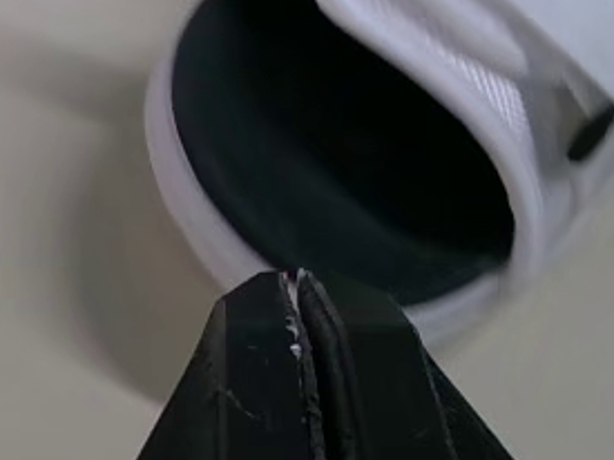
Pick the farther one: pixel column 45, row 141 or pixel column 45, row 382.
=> pixel column 45, row 141
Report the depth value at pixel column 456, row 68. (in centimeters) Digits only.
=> 17.1
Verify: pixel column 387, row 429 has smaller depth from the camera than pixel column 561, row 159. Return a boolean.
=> true
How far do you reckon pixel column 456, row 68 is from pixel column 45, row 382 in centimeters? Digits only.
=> 10.0
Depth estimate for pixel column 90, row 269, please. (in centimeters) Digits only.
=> 18.5
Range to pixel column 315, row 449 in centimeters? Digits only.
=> 6.6
